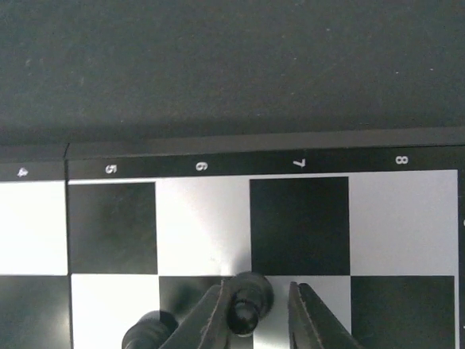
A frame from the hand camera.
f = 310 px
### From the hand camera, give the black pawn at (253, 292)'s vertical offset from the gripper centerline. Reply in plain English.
The black pawn at (253, 292) is 0.5 centimetres up.

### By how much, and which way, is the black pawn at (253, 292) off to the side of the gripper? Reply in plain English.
My estimate is 0.2 centimetres left.

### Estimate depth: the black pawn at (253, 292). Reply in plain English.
It's roughly 9.1 centimetres from the lens.

